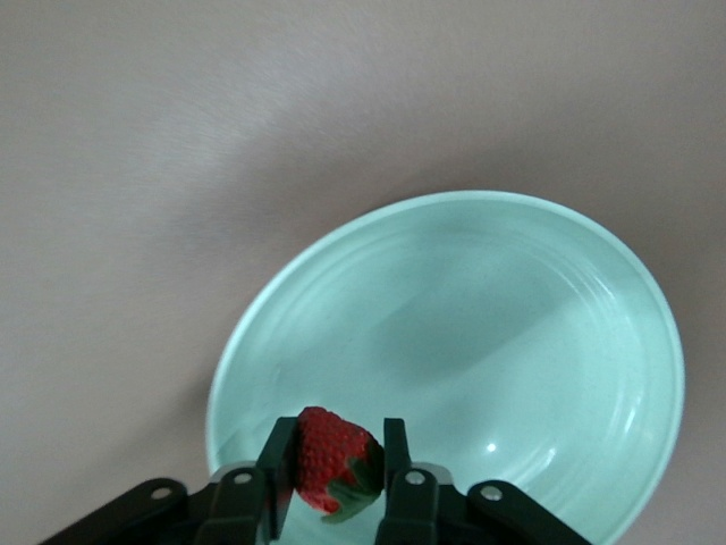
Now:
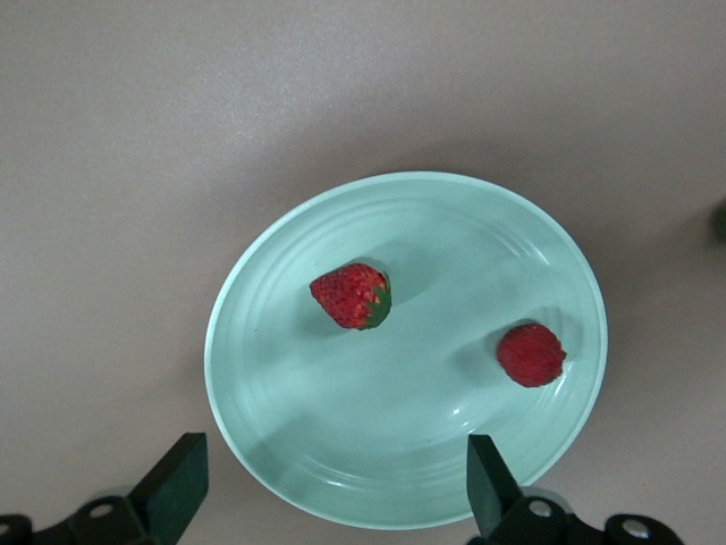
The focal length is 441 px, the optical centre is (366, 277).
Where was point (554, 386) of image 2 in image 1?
[623, 420]
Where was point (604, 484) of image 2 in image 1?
[694, 524]
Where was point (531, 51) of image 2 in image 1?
[544, 40]
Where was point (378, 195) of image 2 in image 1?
[392, 227]
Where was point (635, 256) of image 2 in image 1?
[693, 255]
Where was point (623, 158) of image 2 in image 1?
[664, 147]
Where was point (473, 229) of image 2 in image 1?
[507, 252]
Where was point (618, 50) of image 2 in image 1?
[643, 25]
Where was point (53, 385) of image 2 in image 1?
[31, 503]
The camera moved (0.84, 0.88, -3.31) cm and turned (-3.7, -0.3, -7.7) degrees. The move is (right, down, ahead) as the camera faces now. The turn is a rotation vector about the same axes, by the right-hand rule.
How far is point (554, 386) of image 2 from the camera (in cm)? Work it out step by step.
Match in image 1: (623, 420)
Lens distortion: small
With the camera's turn undone = (623, 420) rotated by (3.7, 0.3, 7.7) degrees = (601, 422)
Parallax in x = 601 − 554 = 47 px
Pixels from centre = 601 − 366 = 235 px
Depth = (focal length × move right − pixels from centre × move ahead) ÷ parallax = (441 × 0.84 − 235 × (-3.31)) ÷ 47 = (370.44 − (-777.85)) ÷ 47 = 1148.29 ÷ 47 = 24.4 cm
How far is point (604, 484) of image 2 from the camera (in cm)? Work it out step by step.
Match in image 1: (694, 524)
Lens distortion: small
With the camera's turn undone = (694, 524) rotated by (3.7, 0.3, 7.7) degrees = (653, 529)
Parallax in x = 653 − 604 = 49 px
Pixels from centre = 653 − 366 = 287 px
Depth = (focal length × move right − pixels from centre × move ahead) ÷ parallax = (441 × 0.84 − 287 × (-3.31)) ÷ 49 = (370.44 − (-949.97)) ÷ 49 = 1320.41 ÷ 49 = 26.9 cm
